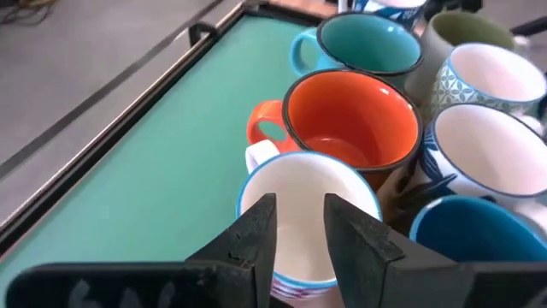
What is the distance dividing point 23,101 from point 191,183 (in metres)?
1.79

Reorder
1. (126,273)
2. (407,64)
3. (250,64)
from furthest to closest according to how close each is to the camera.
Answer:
(250,64), (407,64), (126,273)

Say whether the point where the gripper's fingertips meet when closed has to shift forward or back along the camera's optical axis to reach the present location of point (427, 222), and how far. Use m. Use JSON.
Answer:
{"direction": "forward", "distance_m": 0.069}

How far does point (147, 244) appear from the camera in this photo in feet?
1.27

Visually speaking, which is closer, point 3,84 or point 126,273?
point 126,273

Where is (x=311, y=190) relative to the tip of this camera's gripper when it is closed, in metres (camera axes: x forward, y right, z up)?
(0.072, 0.013, -0.003)

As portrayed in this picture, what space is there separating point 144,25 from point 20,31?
32.80 inches

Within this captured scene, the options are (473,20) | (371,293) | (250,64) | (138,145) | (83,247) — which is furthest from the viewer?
(250,64)

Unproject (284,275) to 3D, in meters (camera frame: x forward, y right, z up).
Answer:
(0.145, 0.004, -0.063)

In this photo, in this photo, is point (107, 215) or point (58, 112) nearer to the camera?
point (107, 215)

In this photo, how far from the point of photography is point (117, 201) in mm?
421

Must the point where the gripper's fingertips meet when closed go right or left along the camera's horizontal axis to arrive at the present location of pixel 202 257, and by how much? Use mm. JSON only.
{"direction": "left", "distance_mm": 26}

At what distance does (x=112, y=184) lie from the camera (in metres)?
0.44

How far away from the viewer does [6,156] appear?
138.0cm

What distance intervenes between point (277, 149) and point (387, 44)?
0.693 ft

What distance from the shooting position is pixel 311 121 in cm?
28.2

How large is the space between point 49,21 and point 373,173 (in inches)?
107.38

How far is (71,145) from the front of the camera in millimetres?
1462

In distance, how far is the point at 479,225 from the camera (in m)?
0.20

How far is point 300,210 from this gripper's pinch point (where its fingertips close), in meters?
0.07

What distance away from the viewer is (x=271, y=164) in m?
0.18

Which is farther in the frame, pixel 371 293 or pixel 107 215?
pixel 107 215

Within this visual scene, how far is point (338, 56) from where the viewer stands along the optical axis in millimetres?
346

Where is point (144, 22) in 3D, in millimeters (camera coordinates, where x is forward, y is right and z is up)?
(2093, -1008, 1021)

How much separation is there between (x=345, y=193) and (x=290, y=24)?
659mm

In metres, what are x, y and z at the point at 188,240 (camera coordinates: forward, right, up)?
(0.393, -0.125, -0.120)

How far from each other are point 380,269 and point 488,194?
0.17 metres
